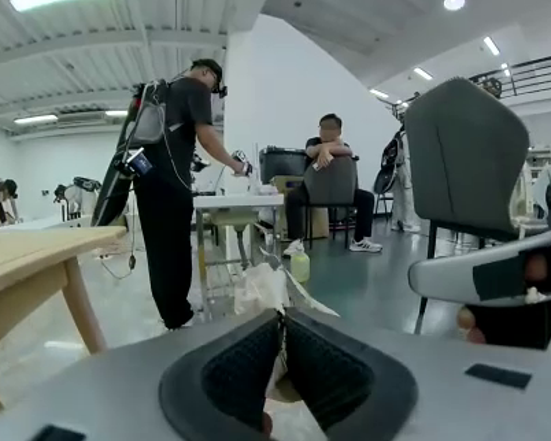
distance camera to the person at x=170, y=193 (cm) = 95.3
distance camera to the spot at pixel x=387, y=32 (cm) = 444.6
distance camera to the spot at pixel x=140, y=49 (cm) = 205.0
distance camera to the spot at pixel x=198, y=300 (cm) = 150.2
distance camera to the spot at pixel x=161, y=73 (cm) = 274.6
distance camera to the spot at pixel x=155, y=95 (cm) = 83.6
